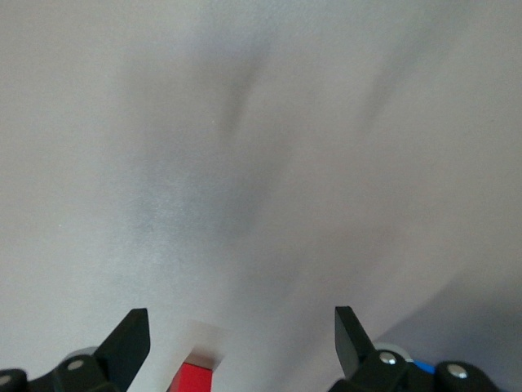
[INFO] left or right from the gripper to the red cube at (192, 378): left
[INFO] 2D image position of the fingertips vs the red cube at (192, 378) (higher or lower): higher
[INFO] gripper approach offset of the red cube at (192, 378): 14 cm
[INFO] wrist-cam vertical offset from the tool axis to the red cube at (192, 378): down: 14 cm
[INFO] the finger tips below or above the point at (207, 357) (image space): above
